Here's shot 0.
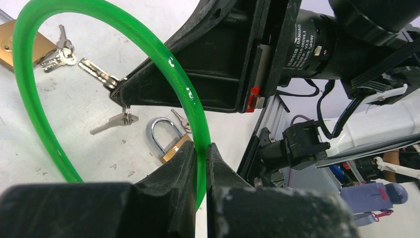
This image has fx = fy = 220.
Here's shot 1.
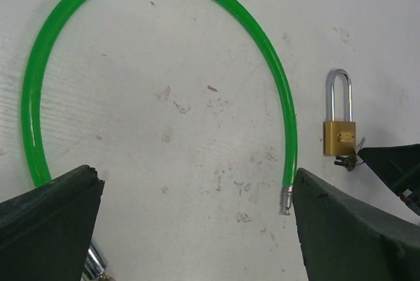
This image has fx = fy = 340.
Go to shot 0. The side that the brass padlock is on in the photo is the left.
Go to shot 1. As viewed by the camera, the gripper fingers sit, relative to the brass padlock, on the left.
